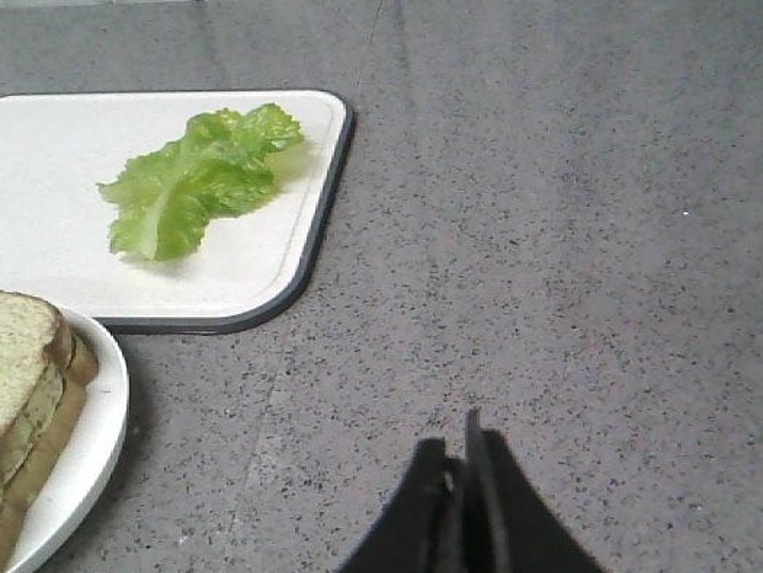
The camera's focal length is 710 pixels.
What is the fingertip distance to the lettuce in inches? A rough figure will do. Answer in JSON.
Answer: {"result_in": 15}
Are the gripper fingertips closer than 20 inches to the bread? Answer in JSON.
Answer: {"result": true}
Which direction, left or right, aligns the end effector with the plate at (80, 474)? Answer in JSON.
Answer: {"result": "left"}
what is distance of the plate at (80, 474) to the camera
Measure in inches. A rough figure will do. Answer in JSON.
Answer: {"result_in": 13}
